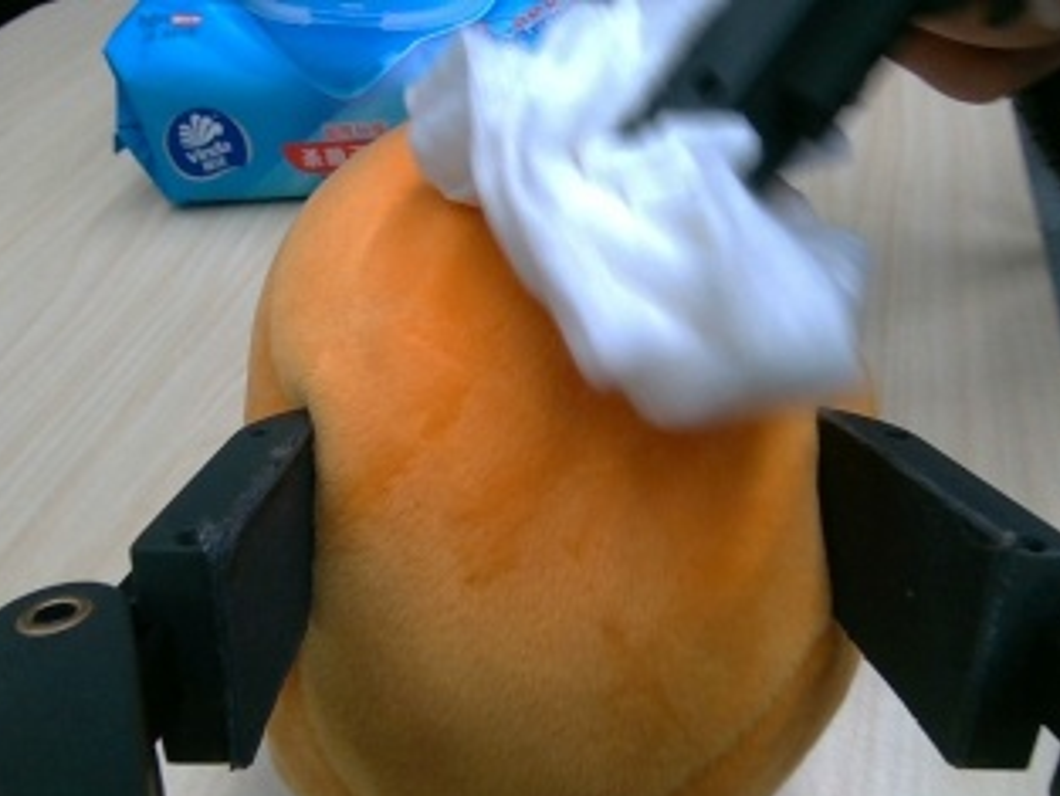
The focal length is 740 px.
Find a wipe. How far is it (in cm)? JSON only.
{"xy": [692, 279], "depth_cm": 6.8}
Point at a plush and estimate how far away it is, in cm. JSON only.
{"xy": [577, 652], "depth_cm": 7.6}
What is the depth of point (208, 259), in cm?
29.3
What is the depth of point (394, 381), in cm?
8.0
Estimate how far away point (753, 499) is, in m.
0.081
